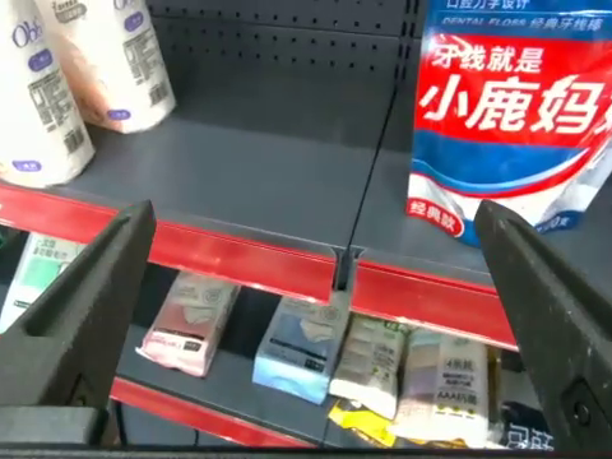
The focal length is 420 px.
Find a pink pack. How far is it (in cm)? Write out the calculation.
Pixel: (189, 324)
Edge pixels: (159, 310), (220, 333)
Span in pixels = √((220 - 159)² + (333 - 310)²) = 65 px
Physical span ≈ 11.8 cm
Distance from the camera = focal length × physical span / span in pixels = 420 × 11.8 / 65 = 76.2 cm
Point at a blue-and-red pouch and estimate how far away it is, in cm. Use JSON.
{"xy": [525, 115], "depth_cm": 24.9}
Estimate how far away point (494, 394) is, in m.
0.580
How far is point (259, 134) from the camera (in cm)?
42.7
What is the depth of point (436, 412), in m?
0.579
